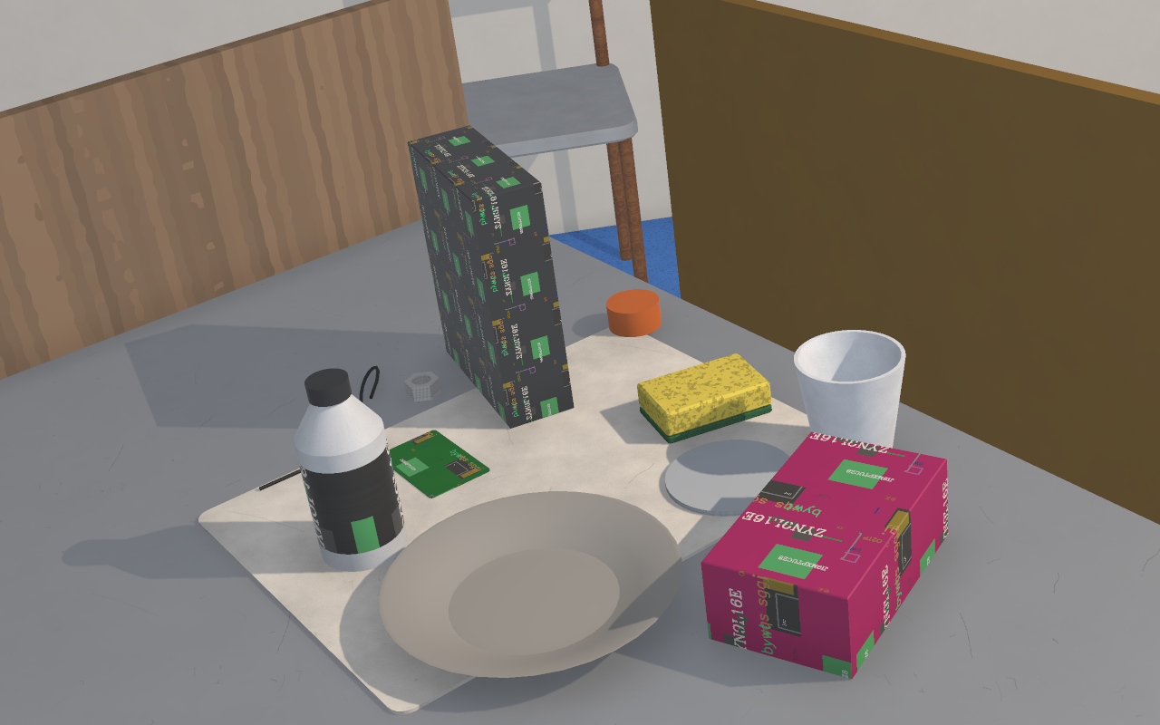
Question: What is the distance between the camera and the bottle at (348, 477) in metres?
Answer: 1.070 m from the camera.

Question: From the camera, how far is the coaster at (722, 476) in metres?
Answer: The depth is 1.148 m.

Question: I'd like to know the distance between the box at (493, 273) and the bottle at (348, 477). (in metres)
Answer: 0.210 m or so.

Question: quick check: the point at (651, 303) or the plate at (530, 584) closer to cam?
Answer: Should be the plate at (530, 584).

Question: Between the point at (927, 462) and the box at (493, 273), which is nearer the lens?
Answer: The point at (927, 462) is the nearer one.

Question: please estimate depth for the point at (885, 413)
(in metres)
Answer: Roughly 1.116 m.

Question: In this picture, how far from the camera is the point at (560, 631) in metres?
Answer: Around 1.014 m.

